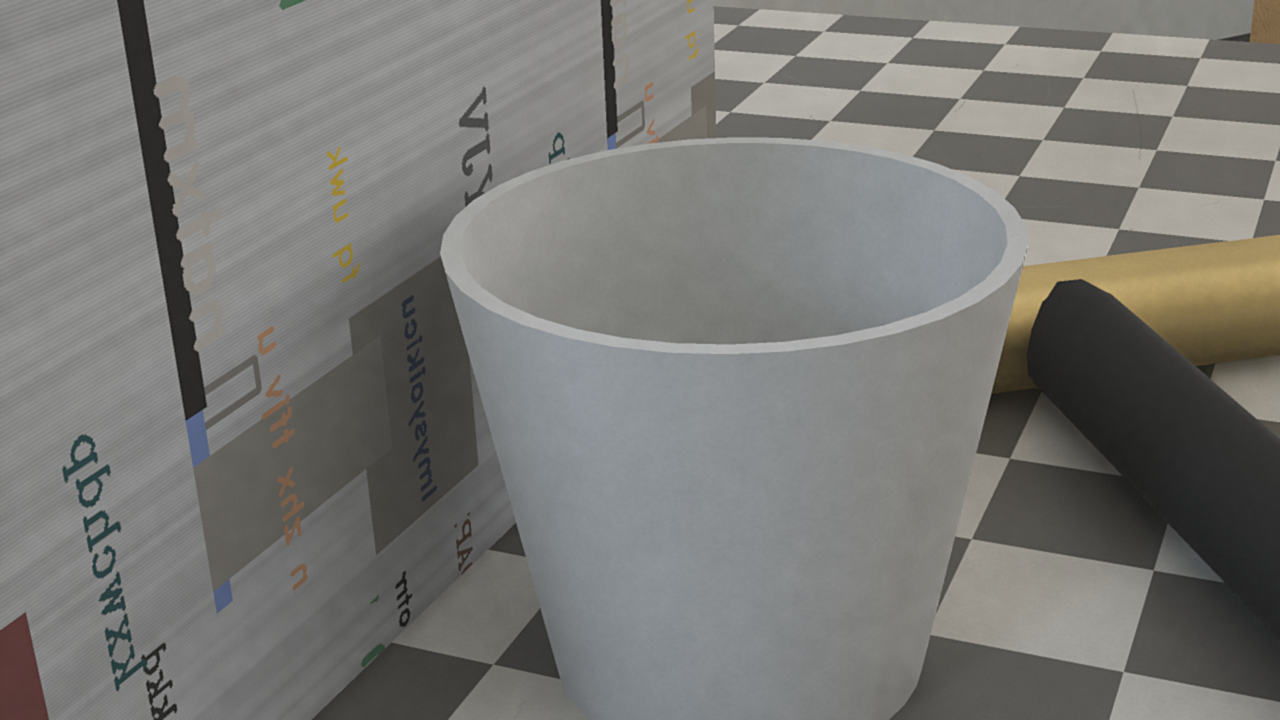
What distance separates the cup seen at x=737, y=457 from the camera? 9.7 inches.
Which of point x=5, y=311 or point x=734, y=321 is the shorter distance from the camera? Point x=5, y=311.
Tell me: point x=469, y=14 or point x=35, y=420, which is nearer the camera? Point x=35, y=420.
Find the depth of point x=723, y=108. 23.1 inches.
